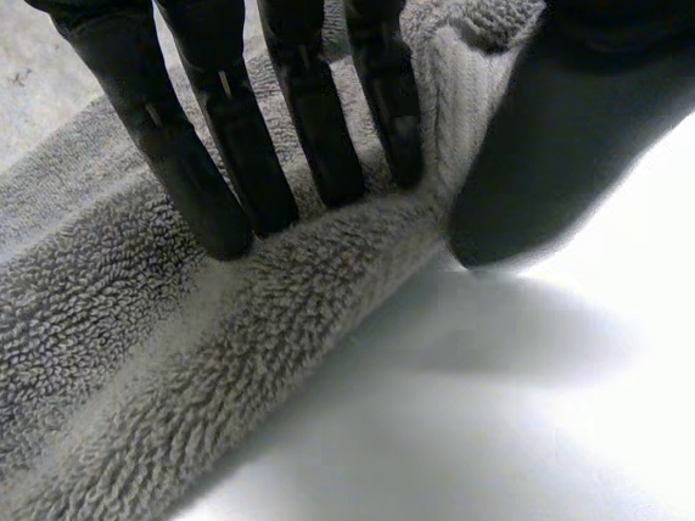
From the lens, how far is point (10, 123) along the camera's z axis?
1.953ft

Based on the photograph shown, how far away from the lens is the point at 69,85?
0.65 meters

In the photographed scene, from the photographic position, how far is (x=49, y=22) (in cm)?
63.0

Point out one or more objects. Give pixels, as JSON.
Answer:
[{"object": "towel", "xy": [152, 373]}]

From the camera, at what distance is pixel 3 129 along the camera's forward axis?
1.934 ft

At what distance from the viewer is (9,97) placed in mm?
595

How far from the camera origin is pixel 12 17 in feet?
1.96

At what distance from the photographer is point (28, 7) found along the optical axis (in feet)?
2.01
